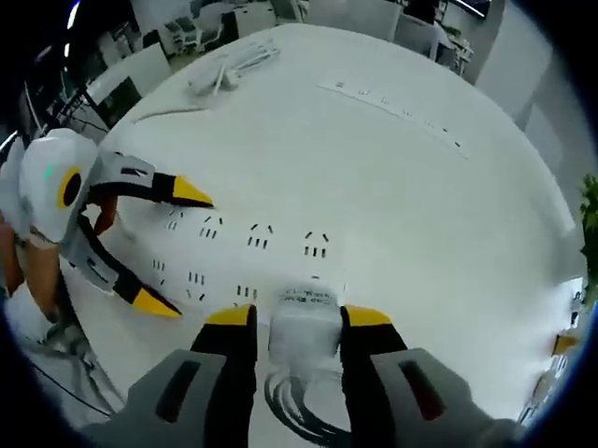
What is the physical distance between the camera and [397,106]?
266 millimetres

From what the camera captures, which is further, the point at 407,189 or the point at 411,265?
the point at 407,189

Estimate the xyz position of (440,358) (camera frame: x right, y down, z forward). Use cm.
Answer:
(15.3, 14.7, 13.1)

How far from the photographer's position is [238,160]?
22.2 cm

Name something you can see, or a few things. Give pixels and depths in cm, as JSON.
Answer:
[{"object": "charger", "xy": [306, 322], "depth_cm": 8.8}]

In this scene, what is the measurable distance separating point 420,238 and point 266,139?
0.708ft

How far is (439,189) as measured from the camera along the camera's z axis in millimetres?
205

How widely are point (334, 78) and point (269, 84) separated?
12.1cm

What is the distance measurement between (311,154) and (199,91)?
0.942 ft

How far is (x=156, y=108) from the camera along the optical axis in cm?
29.4

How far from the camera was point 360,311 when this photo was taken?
95 millimetres

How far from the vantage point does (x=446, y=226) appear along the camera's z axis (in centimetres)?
18.7

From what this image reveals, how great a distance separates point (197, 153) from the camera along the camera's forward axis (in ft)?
0.756

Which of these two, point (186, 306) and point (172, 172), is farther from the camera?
point (172, 172)

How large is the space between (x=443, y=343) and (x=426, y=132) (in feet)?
0.980

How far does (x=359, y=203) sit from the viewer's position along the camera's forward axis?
198 mm

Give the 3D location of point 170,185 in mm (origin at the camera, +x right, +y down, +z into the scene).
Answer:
(-128, -37, 165)

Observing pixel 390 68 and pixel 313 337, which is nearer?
pixel 313 337
